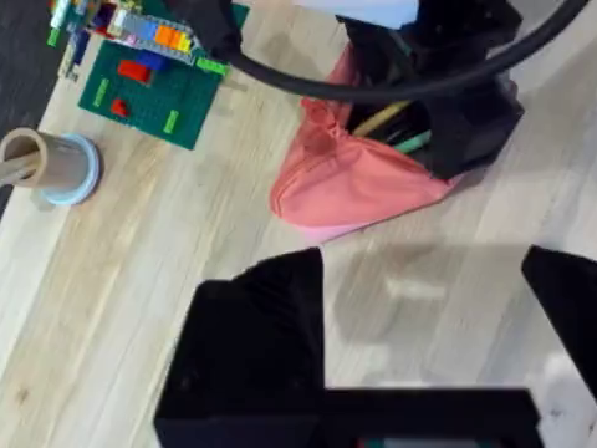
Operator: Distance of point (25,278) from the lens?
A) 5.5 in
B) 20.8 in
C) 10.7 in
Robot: B)
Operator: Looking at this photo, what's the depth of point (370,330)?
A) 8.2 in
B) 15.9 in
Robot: B)
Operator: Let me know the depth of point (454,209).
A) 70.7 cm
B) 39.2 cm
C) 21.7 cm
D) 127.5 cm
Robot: B)
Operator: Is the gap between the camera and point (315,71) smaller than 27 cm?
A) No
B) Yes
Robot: A)
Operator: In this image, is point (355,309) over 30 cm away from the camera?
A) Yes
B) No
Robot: A)
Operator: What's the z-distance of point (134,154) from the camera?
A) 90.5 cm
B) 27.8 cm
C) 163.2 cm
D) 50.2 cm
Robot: D)
